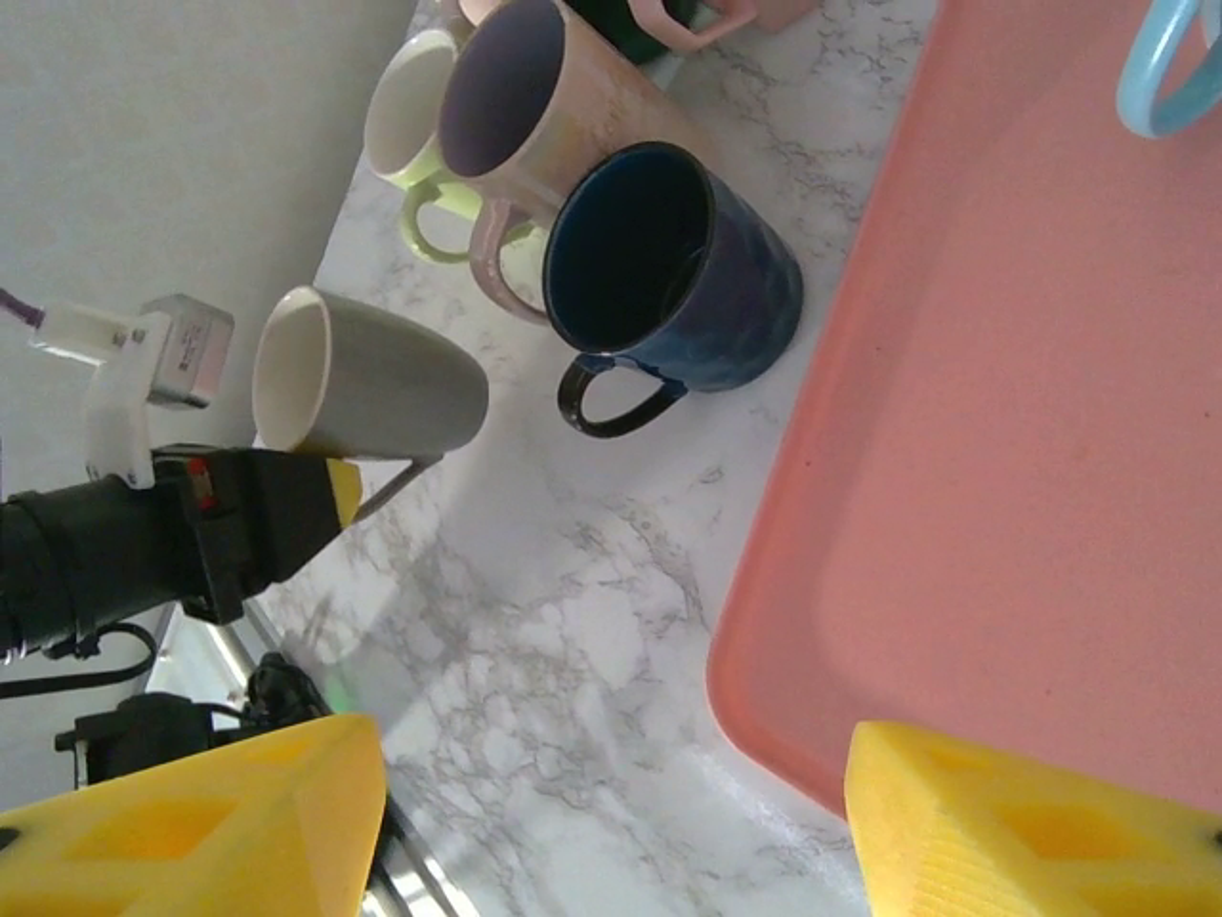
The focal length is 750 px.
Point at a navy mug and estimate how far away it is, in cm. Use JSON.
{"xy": [722, 277], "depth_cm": 28.2}
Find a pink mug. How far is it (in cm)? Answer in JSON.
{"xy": [569, 85], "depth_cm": 30.1}
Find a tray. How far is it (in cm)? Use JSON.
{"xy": [982, 562], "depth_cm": 27.3}
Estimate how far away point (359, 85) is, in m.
0.662
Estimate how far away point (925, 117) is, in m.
0.315
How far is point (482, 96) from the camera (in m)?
0.346
